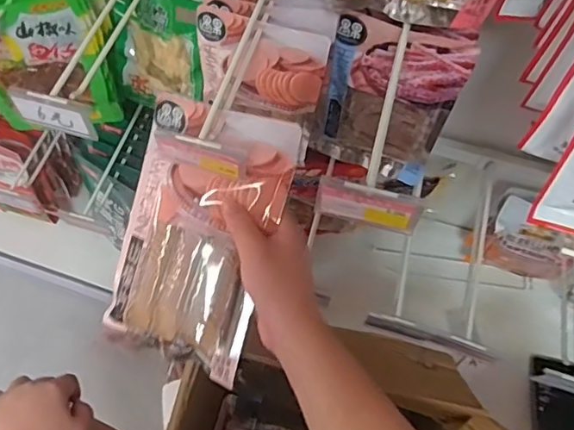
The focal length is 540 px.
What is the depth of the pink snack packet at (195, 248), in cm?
52.0
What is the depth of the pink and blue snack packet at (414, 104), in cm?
65.8
